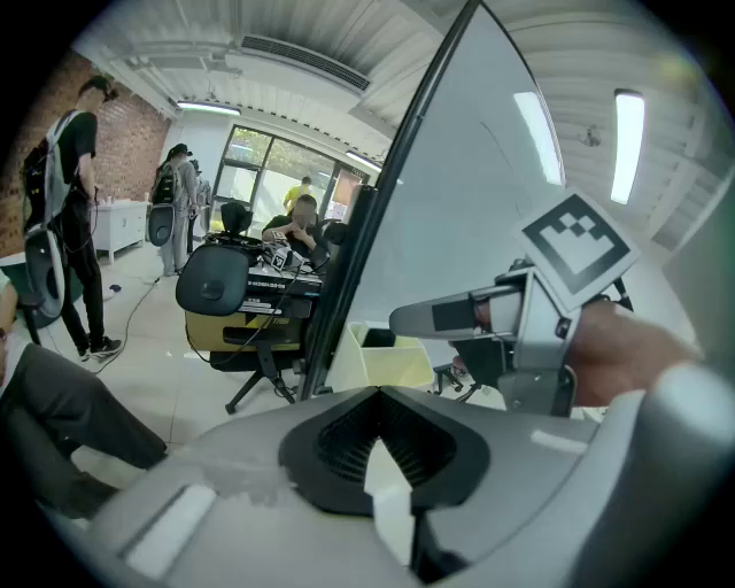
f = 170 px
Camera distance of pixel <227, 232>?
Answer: ~60.2 centimetres
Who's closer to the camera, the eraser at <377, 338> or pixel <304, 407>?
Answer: Pixel <304, 407>
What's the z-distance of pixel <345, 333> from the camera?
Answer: ~26.6 centimetres
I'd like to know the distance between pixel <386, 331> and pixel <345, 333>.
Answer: ~8.1 centimetres
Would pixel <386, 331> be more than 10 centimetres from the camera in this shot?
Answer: Yes
